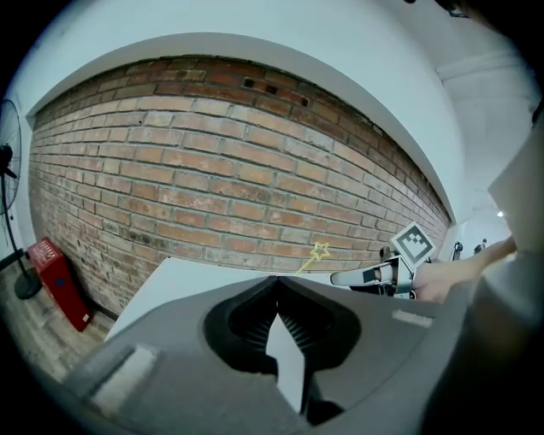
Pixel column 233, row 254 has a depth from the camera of forty-three centimetres.
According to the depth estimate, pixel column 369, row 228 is fifty-three centimetres from the camera.
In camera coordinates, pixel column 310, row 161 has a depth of forty centimetres.
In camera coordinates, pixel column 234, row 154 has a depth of thirty-five centimetres.
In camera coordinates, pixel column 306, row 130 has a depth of thirty-seven centimetres.
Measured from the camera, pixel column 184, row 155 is thirty-two centimetres away.
